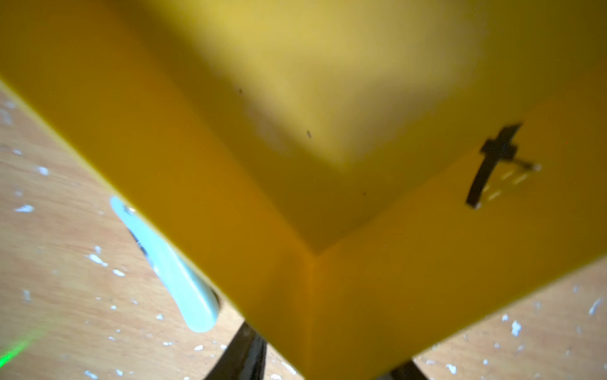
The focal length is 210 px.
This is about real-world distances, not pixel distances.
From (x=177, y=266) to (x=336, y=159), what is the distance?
0.364 feet

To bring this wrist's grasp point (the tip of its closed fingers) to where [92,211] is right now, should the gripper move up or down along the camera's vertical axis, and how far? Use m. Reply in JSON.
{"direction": "up", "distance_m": 0.038}

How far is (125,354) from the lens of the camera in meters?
0.164

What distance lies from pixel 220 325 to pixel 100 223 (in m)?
0.099

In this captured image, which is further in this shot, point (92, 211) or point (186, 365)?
point (186, 365)

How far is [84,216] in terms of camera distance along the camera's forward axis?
131 mm

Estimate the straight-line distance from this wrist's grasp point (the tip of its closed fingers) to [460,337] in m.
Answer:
0.122

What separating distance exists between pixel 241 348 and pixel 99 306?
154mm

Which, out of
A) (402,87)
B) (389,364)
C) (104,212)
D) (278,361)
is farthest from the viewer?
(278,361)

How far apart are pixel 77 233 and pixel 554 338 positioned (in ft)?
1.038

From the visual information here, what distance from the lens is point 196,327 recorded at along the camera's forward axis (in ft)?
0.454

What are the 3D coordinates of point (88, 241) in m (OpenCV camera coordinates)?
(-0.140, 0.032, 0.137)

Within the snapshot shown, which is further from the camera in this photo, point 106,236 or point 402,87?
point 106,236

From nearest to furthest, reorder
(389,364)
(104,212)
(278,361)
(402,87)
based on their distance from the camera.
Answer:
(389,364) → (402,87) → (104,212) → (278,361)

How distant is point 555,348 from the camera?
0.142 metres

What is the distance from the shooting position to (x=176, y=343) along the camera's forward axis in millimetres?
158

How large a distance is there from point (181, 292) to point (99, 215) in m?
0.067

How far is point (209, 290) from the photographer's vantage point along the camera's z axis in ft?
0.447

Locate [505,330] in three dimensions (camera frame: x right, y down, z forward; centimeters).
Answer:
(13.2, 8.7, 14.0)

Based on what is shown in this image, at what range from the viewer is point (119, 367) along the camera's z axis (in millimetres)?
169

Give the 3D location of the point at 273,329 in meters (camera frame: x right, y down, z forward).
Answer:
(-0.012, 0.050, 0.081)

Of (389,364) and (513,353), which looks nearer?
(389,364)

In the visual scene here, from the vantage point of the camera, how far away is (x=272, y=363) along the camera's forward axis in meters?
0.159

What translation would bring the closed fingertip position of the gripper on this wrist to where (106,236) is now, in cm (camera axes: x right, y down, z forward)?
(-12.7, -2.3, 3.9)

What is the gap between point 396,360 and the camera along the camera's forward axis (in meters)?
0.063

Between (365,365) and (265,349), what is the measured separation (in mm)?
43

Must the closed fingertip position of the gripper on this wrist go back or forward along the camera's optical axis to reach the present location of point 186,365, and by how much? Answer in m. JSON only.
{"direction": "forward", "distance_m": 0.069}
